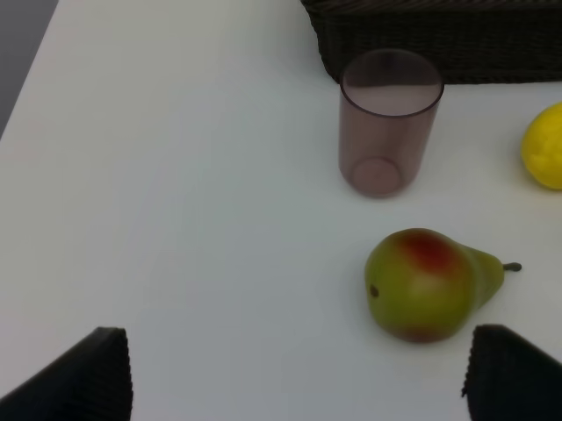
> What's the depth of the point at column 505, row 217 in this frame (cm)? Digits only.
36.1
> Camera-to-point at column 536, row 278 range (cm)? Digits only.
33.6
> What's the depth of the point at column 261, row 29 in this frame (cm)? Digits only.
47.4
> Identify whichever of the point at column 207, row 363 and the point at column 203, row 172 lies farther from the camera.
point at column 203, row 172
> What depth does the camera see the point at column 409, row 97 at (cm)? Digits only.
33.9
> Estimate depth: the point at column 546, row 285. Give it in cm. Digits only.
33.3
